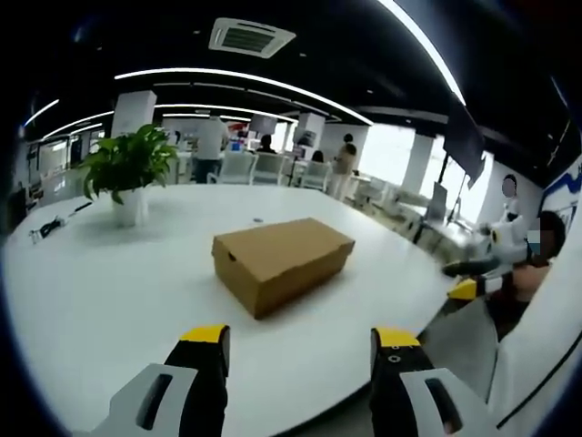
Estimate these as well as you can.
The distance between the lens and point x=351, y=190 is 4.67 meters.
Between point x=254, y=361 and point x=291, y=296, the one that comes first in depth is point x=254, y=361.
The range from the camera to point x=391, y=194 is 4.36 meters.
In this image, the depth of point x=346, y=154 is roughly 3.27 meters.
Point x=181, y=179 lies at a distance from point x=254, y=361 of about 3.53 meters.
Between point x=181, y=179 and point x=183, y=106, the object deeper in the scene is point x=183, y=106.
